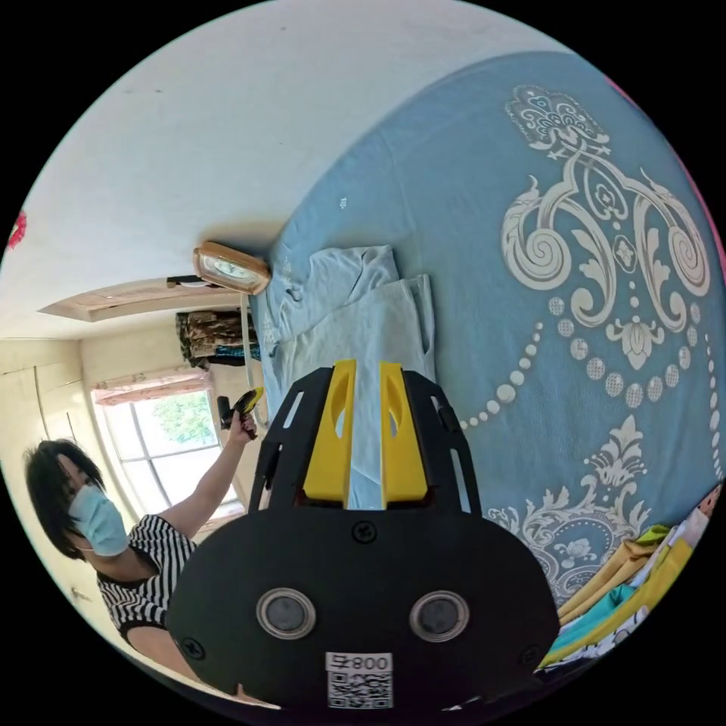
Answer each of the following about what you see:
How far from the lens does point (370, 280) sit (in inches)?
14.08

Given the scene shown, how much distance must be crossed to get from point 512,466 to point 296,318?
2.325 feet

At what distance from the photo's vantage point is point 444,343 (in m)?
0.289

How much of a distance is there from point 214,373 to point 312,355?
3.099m

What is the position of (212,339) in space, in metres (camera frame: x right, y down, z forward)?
(-1.802, -0.342, 2.081)

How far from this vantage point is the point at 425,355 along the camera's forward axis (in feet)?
1.008

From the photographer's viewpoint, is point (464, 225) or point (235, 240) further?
point (235, 240)

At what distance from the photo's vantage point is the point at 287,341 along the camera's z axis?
79.4cm

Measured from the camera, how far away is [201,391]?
9.151 ft

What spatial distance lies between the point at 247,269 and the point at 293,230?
0.334 meters

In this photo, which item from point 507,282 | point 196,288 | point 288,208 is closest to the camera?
point 507,282

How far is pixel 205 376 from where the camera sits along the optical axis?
2.672m

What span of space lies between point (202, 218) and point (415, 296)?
84.4cm

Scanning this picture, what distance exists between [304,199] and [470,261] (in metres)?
0.624

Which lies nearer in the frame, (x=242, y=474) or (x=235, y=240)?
(x=235, y=240)

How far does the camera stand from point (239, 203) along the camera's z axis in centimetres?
51.2

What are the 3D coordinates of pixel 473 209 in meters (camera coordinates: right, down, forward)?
(0.137, -0.203, 0.206)

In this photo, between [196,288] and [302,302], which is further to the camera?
[196,288]

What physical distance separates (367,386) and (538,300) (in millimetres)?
309

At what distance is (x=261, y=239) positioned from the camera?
2.610ft

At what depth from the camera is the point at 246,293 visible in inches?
45.08

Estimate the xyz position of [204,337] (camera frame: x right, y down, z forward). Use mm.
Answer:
(-1880, -367, 2027)

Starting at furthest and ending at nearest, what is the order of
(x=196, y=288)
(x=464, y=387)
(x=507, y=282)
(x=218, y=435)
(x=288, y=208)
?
(x=218, y=435) → (x=196, y=288) → (x=288, y=208) → (x=464, y=387) → (x=507, y=282)
